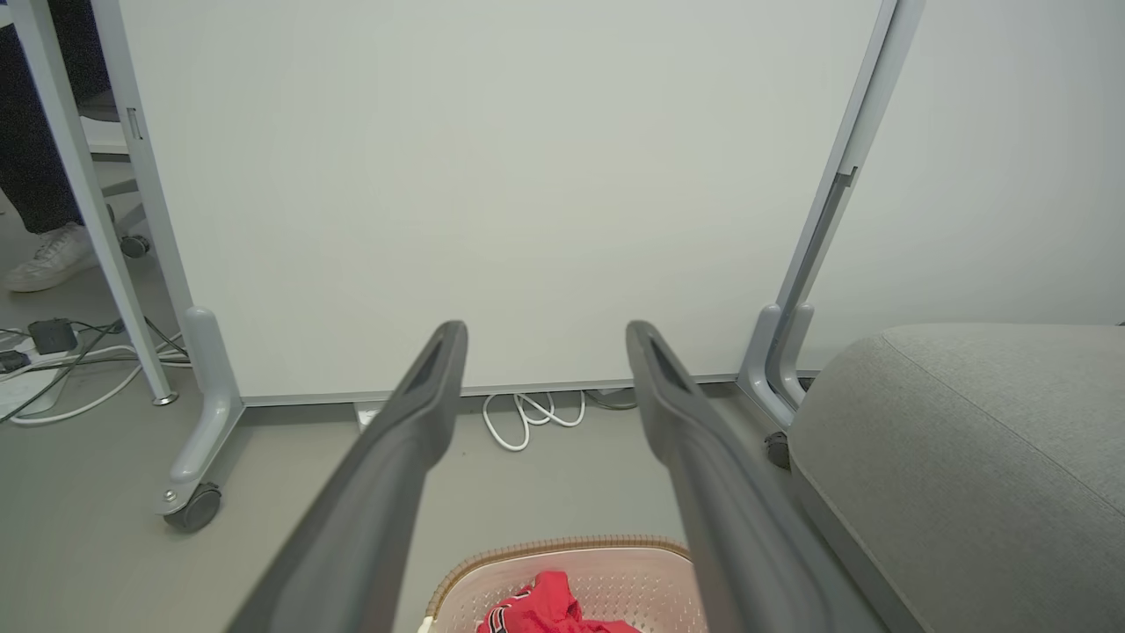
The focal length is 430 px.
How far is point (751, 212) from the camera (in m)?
0.71
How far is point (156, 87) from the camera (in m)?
0.47
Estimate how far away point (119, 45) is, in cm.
44.1
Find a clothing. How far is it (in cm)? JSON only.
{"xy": [540, 609], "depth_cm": 37.9}
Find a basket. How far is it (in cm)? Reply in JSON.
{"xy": [630, 572], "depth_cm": 46.1}
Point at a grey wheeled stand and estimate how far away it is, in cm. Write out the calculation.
Pixel: (185, 498)
Opposite edges: (189, 531), (219, 329)
Size in pixels = sqrt((219 - 189)^2 + (531 - 329)^2) = 204 px
Actual size: about 27.5 cm
Distance from the camera = focal length * actual size / size in pixels = 430 * 27.5 / 204 = 58.0 cm
